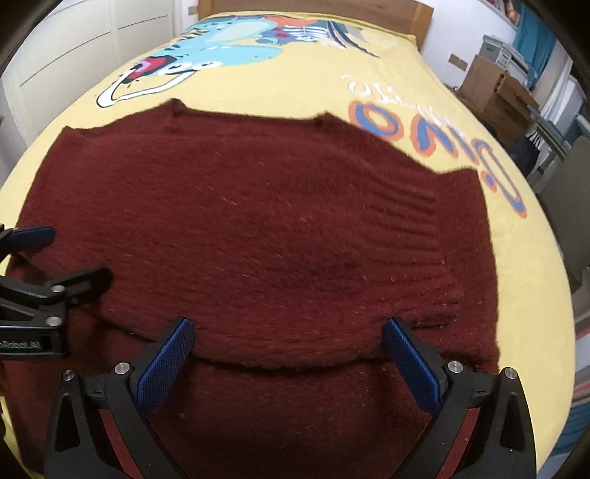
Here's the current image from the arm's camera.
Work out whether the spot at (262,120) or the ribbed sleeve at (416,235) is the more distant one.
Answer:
spot at (262,120)
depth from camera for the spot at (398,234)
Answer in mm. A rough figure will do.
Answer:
135
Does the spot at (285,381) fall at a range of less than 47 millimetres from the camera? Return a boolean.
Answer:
false
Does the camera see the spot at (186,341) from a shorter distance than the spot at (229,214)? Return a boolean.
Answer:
true
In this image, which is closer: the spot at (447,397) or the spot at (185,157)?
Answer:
spot at (447,397)
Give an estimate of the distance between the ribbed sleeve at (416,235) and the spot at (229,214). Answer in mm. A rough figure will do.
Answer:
122
